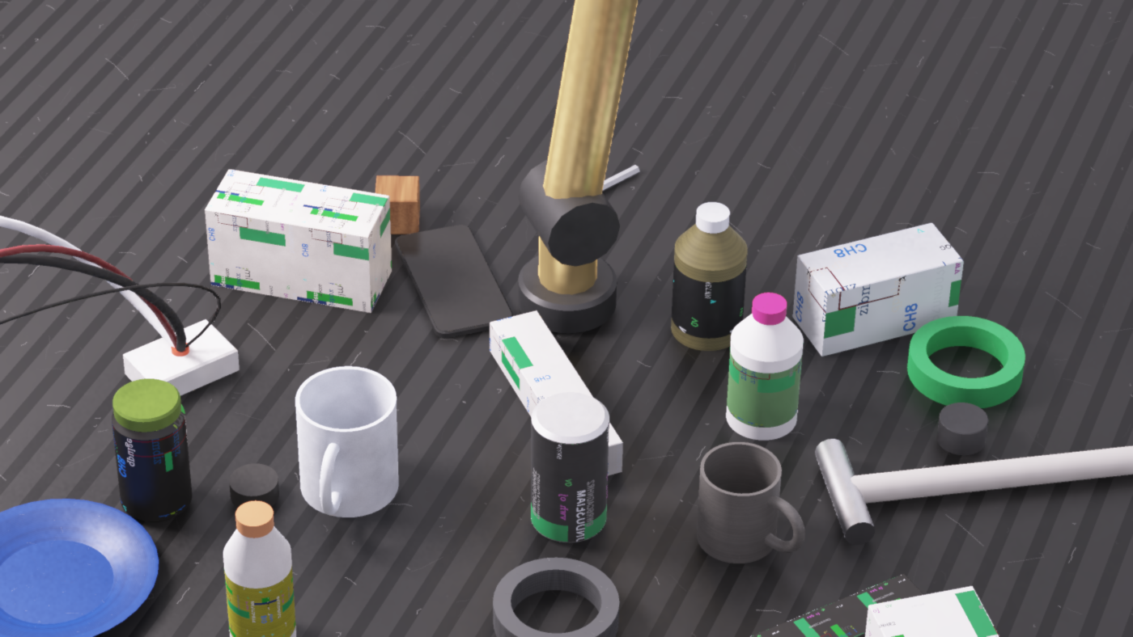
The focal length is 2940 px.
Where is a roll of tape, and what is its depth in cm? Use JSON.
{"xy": [968, 336], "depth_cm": 275.2}
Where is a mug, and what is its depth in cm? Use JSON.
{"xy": [347, 441], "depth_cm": 251.0}
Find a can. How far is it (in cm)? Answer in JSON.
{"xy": [569, 466], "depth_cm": 248.3}
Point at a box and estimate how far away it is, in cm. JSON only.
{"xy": [299, 240], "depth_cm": 275.3}
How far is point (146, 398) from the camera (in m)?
2.501
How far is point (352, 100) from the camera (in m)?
3.061
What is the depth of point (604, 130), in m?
2.652
